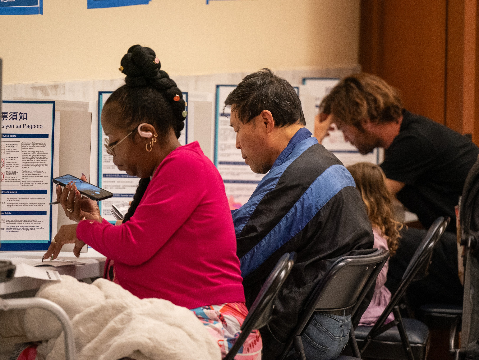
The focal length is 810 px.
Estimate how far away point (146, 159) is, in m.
2.141
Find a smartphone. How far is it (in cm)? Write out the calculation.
Pixel: (83, 187)
Edges: (54, 178), (110, 197)
Apparent size = sqrt((110 - 54)^2 + (197 - 178)^2) = 59 px
True size: about 16.2 cm
Depth = focal length * true size / apparent size = 810 * 16.2 / 59 = 222.4 cm
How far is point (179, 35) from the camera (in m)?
3.315
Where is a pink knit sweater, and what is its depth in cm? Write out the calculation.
Pixel: (176, 236)
Edges: (170, 300), (185, 145)
Apparent size = sqrt((185 - 170)^2 + (300 - 145)^2) = 156 px
True size: about 38.4 cm
Depth = focal length * true size / apparent size = 810 * 38.4 / 156 = 199.4 cm
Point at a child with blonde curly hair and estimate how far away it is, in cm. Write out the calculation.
Pixel: (379, 228)
Edges: (373, 163), (386, 322)
Apparent size = sqrt((386 - 373)^2 + (322 - 163)^2) = 160 px
True size: about 56.5 cm
Depth = focal length * true size / apparent size = 810 * 56.5 / 160 = 286.0 cm
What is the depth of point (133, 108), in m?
2.146
